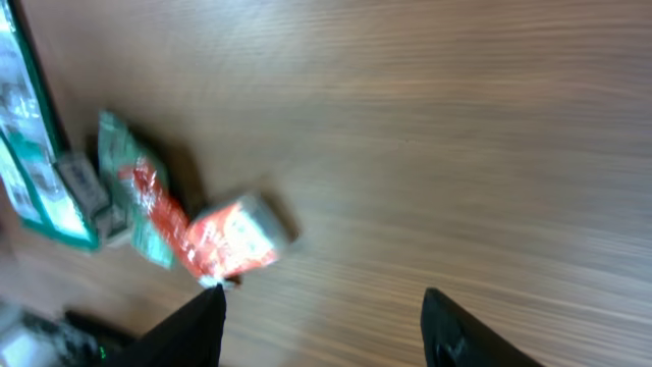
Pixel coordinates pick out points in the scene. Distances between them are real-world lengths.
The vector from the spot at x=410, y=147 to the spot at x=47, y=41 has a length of 312 millimetres.
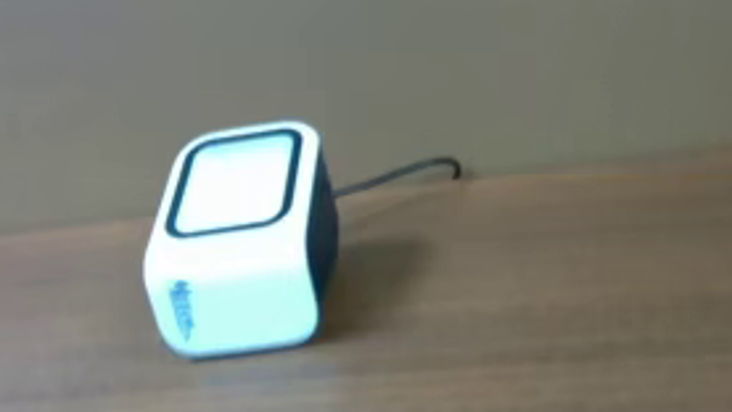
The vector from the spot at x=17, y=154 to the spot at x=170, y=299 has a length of 305 millimetres.
